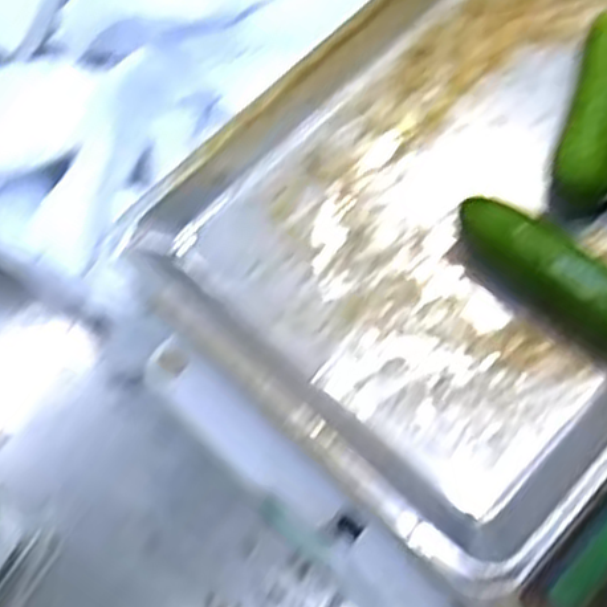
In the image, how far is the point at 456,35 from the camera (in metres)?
0.520

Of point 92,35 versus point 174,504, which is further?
point 92,35

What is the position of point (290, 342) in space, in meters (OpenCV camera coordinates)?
(-0.006, 0.017, 0.446)

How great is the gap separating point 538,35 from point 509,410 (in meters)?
0.214

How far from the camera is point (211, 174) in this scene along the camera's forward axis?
0.488m

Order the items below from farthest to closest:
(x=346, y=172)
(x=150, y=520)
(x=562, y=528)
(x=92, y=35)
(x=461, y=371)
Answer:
(x=92, y=35), (x=150, y=520), (x=346, y=172), (x=461, y=371), (x=562, y=528)

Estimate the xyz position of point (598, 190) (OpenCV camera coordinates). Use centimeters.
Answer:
(14.1, -5.4, 45.9)

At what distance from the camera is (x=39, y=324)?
2.206ft

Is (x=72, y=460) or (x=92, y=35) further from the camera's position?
(x=92, y=35)

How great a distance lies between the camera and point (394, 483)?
1.343ft

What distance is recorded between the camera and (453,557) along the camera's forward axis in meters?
0.395

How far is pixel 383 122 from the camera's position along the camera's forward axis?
1.631 feet

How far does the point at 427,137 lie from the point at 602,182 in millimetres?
90

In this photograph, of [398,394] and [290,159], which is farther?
[290,159]

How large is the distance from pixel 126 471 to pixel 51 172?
20.6cm

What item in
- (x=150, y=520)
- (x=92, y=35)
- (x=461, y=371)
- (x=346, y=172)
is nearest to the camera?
(x=461, y=371)

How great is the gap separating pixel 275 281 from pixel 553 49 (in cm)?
19.8

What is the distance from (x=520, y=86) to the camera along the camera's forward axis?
1.660 ft

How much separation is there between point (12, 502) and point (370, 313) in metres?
0.285

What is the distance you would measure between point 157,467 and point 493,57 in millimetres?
321

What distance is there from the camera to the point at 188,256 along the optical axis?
1.529 feet

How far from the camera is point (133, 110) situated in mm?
675

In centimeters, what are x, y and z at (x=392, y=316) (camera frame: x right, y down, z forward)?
(4.1, 0.5, 45.3)
